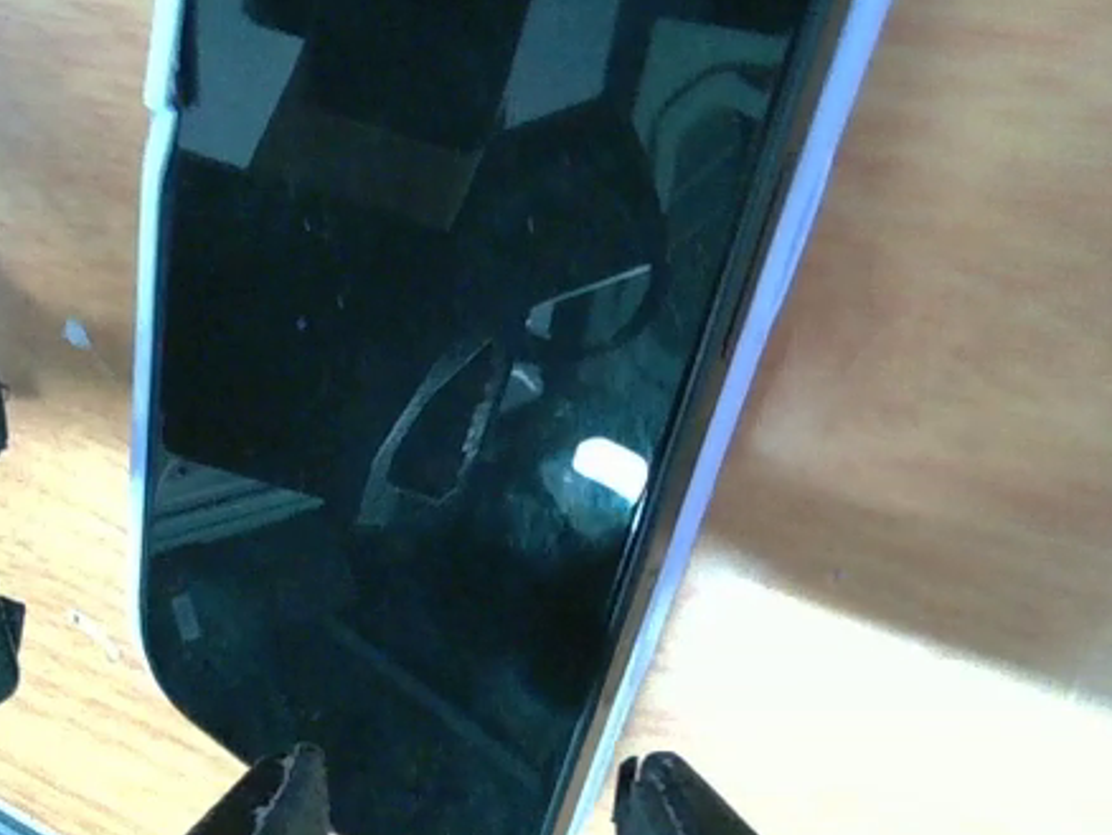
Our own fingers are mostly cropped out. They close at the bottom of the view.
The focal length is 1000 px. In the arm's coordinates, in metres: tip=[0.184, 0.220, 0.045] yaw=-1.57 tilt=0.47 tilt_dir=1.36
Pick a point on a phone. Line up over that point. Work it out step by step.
Phone: pixel (498, 120)
Where the gripper would land: (558, 684)
Gap right in the picture ~ -0.010 m
Gap up in the picture ~ 0.061 m
Picture right, in the arm's axes = (cos(yaw), sin(yaw)) = (cos(-1.57), sin(-1.57)) = (0.001, -1.000)
Picture up, in the arm's axes = (-sin(yaw), cos(yaw)) = (1.000, 0.001)
Move = gap right * picture right + gap up * picture up = -0.010 * (0.001, -1.000) + 0.061 * (1.000, 0.001) = (0.061, 0.010) m
New position = tip + move = (0.184, 0.220) + (0.061, 0.010) = (0.245, 0.230) m
Length of the move = sqrt(0.061**2 + 0.010**2) = 0.062 m
Already lined up (within 0.02 m)? 0.062 >= 0.02, so no
